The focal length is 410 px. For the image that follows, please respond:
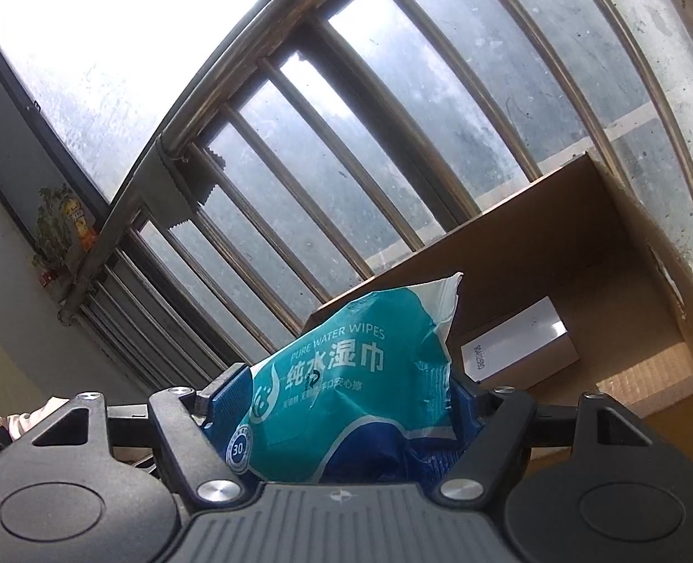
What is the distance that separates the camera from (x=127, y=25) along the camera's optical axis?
718 millimetres

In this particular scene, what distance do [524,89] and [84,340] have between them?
1662 millimetres

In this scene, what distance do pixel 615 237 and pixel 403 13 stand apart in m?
0.430

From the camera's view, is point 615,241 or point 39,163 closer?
point 615,241

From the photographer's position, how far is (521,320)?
340 mm

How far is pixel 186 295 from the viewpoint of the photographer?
1.015m

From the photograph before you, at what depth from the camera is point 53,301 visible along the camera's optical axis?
1362mm

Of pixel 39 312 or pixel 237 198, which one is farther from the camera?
pixel 39 312

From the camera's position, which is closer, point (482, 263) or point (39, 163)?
point (482, 263)

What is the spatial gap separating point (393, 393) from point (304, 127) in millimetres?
631

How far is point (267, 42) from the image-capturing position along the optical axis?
0.565 m

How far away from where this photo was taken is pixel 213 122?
0.705m

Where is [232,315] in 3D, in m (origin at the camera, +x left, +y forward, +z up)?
(0.271, 0.962, -0.081)

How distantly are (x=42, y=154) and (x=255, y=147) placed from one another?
894mm

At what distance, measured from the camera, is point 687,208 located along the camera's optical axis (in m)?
0.521

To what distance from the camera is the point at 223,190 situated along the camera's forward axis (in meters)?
0.766

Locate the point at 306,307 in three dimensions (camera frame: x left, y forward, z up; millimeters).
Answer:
(86, 884, -55)

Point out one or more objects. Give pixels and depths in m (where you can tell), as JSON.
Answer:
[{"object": "white carton", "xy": [517, 348], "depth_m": 0.315}, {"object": "cardboard box", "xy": [623, 392]}]
